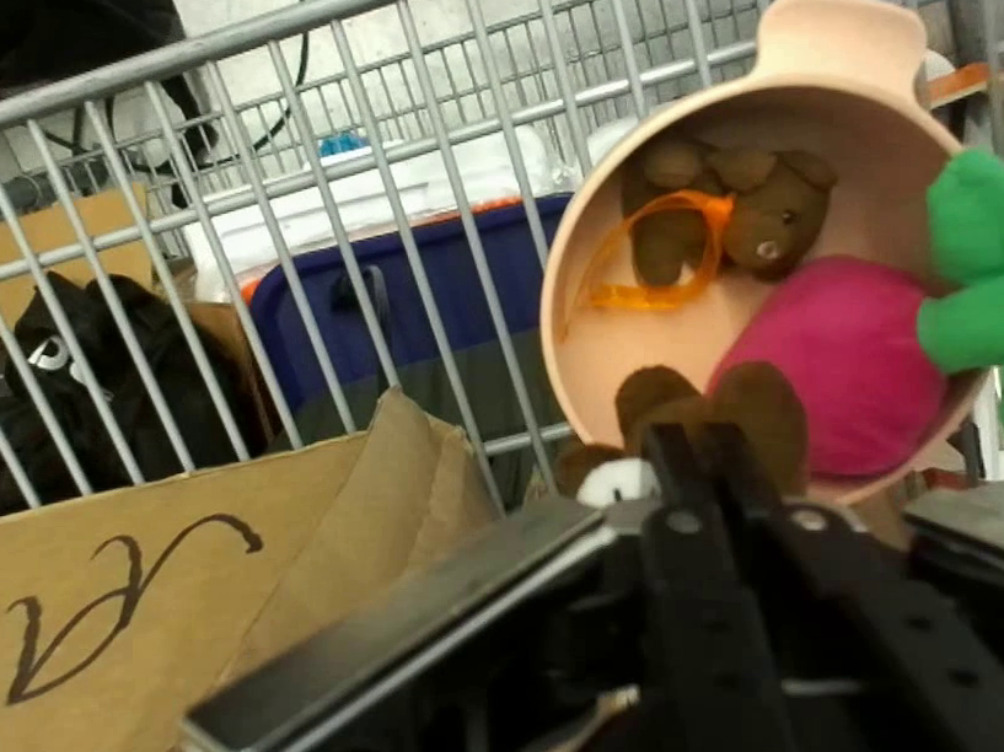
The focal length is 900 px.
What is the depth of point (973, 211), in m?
0.21
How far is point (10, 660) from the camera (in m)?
0.22
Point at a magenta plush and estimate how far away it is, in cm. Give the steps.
Location: (839, 356)
Endpoints: (768, 298), (927, 431)
Span in pixels = sqrt((927 - 768)**2 + (431 - 298)**2) = 207 px
Physical span ~ 5.5 cm
Distance = focal length * physical span / span in pixels = 900 * 5.5 / 207 = 23.9 cm
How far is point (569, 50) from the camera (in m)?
0.89
